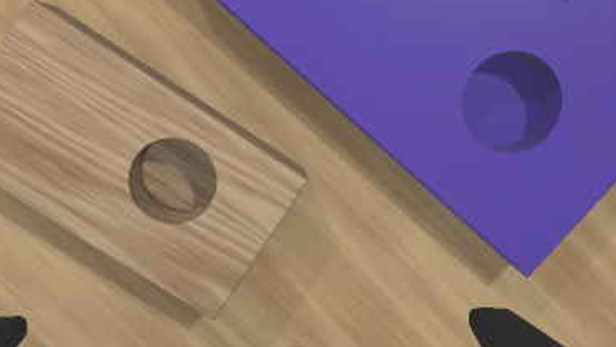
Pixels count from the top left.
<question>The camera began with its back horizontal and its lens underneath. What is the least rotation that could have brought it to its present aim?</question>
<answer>9°</answer>
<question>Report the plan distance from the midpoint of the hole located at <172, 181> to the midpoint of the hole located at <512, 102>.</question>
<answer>98 millimetres</answer>
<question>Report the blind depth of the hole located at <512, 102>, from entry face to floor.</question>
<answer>14 millimetres</answer>
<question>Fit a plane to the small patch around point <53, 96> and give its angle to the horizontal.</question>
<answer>0°</answer>
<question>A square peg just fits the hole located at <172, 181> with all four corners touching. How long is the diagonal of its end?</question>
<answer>24 millimetres</answer>
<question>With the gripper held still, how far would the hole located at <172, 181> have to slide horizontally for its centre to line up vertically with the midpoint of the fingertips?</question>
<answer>29 millimetres</answer>
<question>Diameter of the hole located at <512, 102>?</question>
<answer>29 millimetres</answer>
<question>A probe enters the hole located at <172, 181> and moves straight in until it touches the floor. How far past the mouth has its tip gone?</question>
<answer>20 millimetres</answer>
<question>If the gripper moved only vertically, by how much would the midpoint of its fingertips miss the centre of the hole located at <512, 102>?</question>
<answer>83 millimetres</answer>
